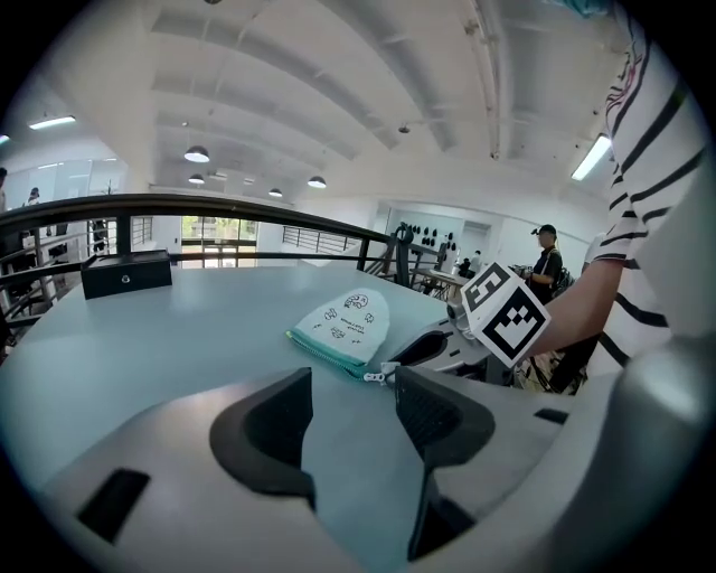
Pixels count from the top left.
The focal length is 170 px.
Query: What distance is the point at 435,172 from the camera at (m)? Answer in a sentence.
Result: The distance from the camera to the point at 435,172 is 3.55 metres.
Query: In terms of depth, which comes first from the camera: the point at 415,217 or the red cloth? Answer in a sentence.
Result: I don't see the red cloth anywhere in the frame.
Query: Where in the image can you see the pouch?
Result: 345,326
Query: What distance is the point at 210,223 from the camera at (m)? Answer in a sentence.
Result: The scene depth at the point at 210,223 is 4.53 metres.
